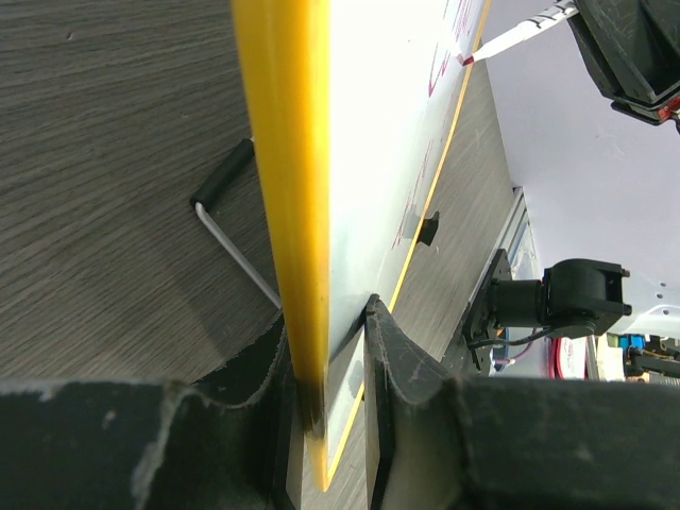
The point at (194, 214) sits 8.1 inches from the camera.
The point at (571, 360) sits 36.0 inches from the camera.
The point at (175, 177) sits 7.8 inches from the camera.
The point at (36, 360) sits 5.9 inches from the camera.
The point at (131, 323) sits 7.0 inches from the camera.
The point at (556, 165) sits 26.0 inches from the camera.
